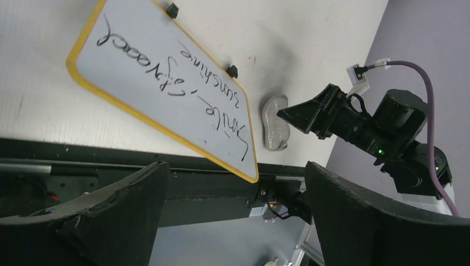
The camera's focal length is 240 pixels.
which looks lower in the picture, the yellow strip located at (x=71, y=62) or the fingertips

The fingertips are lower in the picture.

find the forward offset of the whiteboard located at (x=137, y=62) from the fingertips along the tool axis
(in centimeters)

Something like 14.9 centimeters.

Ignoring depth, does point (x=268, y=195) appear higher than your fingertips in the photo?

No.

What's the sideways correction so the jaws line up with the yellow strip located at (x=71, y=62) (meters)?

0.136 meters to the left or so.

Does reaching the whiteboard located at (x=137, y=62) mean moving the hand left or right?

From what I can see, left.

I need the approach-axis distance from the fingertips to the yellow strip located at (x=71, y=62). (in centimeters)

Approximately 8.9 centimeters.

